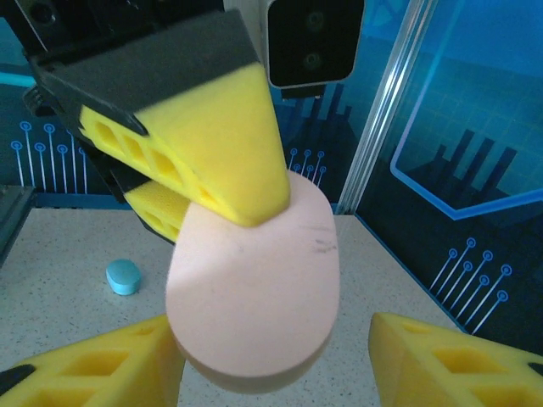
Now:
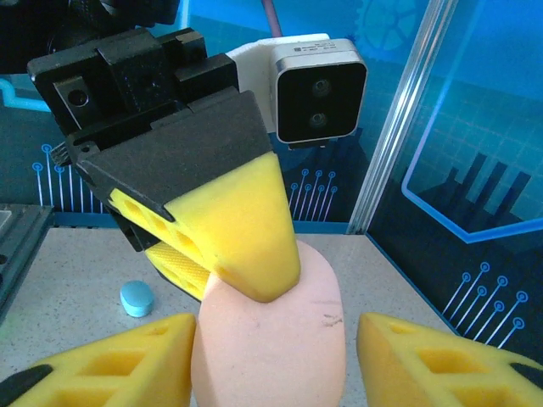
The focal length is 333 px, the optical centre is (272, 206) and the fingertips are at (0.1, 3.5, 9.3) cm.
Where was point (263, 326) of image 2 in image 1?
[247, 251]
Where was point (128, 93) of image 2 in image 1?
[99, 10]
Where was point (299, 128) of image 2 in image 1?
[291, 70]
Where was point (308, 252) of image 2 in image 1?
[298, 178]
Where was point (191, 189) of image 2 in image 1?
[166, 97]
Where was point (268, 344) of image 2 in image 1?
[252, 269]
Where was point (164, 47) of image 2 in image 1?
out of view
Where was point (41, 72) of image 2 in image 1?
out of view
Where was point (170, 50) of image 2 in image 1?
out of view
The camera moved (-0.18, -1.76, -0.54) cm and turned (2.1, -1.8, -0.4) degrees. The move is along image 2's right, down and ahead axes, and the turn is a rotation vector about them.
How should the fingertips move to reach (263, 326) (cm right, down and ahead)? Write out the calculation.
Same point in image 1: (247, 251)
Lens distortion: small
Corrected for the turn = (247, 251) rotated by (-2.1, 1.8, 0.4) degrees = (257, 263)
Parallax in y = 263 - 326 = -63 px
Pixels from centre = 263 - 206 = 57 px
Depth = (focal length * move down - pixels from centre * move ahead) / parallax = (333 * (-1.76) - 57 * (-0.54)) / (-63) = (-586.08 - (-30.78)) / (-63) = -555.3 / (-63) = 8.8 cm
Right of the camera = (x - centre x) * depth / focal length = (263 - 272) * 8.8 / 333 = -0.2 cm
Down from the camera = (y - centre y) * depth / focal length = (326 - 206) * 8.8 / 333 = 3.2 cm
Offset = (right, down, depth) - fingertips = (-0.2, 3.2, 8.8) - (0.1, 3.5, 9.3) = (-0.3, -0.3, -0.5) cm
Is that point where the fingertips would close? yes
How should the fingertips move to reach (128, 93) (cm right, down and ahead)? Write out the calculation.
Same point in image 1: (99, 10)
Lens distortion: small
Corrected for the turn = (99, 10) rotated by (-2.1, 1.8, 0.4) degrees = (117, 28)
Parallax in y = 28 - 93 = -65 px
Pixels from centre = 28 - 206 = -178 px
Depth = (focal length * move down - pixels from centre * move ahead) / parallax = (333 * (-1.76) - (-178) * (-0.54)) / (-65) = (-586.08 - 96.12) / (-65) = -682.2 / (-65) = 10.5 cm
Right of the camera = (x - centre x) * depth / focal length = (128 - 272) * 10.5 / 333 = -4.5 cm
Down from the camera = (y - centre y) * depth / focal length = (93 - 206) * 10.5 / 333 = -3.6 cm
Offset = (right, down, depth) - fingertips = (-4.5, -3.6, 10.5) - (0.1, 3.5, 9.3) = (-4.6, -7.1, 1.2) cm
Is that point where the fingertips would close? no
